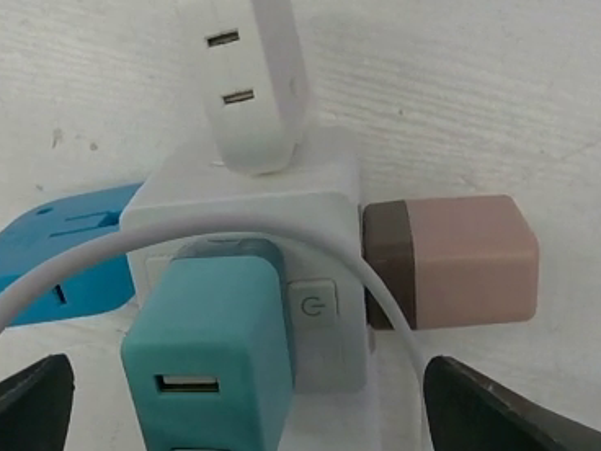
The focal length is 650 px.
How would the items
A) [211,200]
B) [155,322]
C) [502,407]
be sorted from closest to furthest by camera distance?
[502,407]
[155,322]
[211,200]

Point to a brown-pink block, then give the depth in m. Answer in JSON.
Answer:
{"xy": [461, 260], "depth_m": 0.175}

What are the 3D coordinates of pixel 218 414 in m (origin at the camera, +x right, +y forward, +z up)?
(-0.016, 0.125, -0.038)

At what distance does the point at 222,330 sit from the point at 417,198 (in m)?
0.124

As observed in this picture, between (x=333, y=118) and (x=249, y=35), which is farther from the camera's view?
(x=333, y=118)

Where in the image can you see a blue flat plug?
(44, 252)

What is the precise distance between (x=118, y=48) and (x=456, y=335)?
161mm

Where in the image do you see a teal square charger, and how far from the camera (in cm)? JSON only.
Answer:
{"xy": [208, 366], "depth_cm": 12.3}

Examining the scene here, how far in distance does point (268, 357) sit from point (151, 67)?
0.141 m

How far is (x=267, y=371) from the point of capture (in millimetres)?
134

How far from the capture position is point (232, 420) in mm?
125

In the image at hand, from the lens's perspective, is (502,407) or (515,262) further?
(515,262)

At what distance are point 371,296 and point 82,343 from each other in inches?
5.12

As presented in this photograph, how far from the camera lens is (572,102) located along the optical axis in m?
0.225

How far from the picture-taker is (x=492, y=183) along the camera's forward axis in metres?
0.228

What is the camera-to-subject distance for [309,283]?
0.536ft

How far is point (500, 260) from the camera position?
17.4cm

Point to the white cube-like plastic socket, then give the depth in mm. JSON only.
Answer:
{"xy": [325, 219], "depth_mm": 159}

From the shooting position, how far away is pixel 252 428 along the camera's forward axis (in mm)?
125

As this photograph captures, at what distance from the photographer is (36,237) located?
19.9 centimetres

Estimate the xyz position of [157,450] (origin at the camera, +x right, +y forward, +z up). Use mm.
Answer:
(-30, 128, -47)
